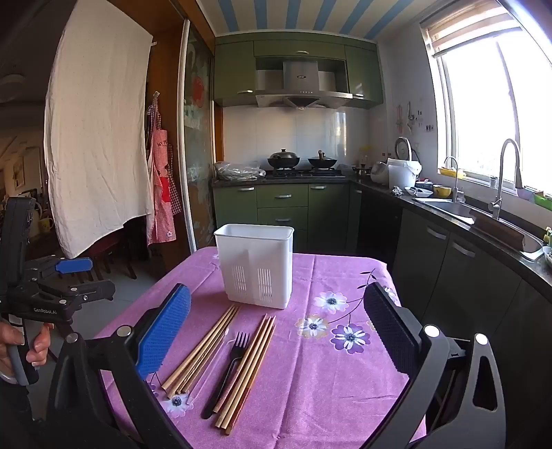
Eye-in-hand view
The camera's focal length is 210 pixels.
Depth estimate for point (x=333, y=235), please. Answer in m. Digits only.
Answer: 2.058
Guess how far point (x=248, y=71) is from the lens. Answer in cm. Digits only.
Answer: 166.3
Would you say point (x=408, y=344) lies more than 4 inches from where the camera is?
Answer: no
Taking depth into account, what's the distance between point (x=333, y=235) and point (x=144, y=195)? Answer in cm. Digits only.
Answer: 170.2
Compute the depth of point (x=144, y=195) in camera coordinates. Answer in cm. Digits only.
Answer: 121.4
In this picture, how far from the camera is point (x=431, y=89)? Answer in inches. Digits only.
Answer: 42.0
